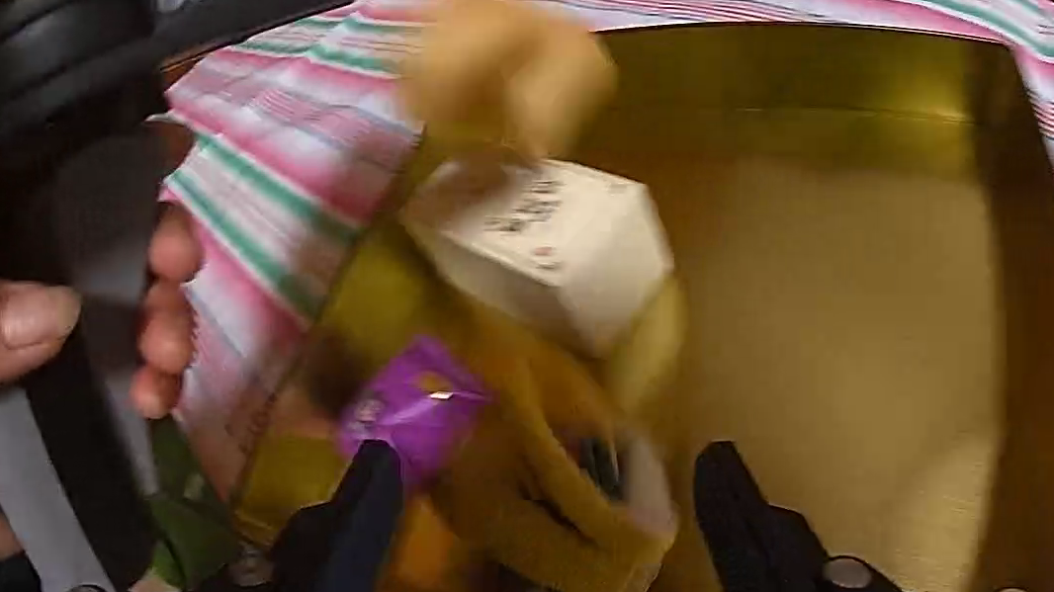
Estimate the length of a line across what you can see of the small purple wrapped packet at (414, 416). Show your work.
Actual size ≈ 4.3 cm
Edges: (368, 381), (455, 448)
Size in the image = √((455 - 368)² + (448 - 381)²) = 110 px
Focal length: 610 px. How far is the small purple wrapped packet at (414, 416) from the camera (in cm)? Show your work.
Distance from the camera = focal length · actual size / size in the image = 610 · 4.3 / 110 = 23.8 cm
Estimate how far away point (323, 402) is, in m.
0.24
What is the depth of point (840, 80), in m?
0.25
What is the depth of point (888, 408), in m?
0.19
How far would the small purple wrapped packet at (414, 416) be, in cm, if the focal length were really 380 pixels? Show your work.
Distance from the camera = focal length · actual size / size in the image = 380 · 4.3 / 110 = 14.9 cm
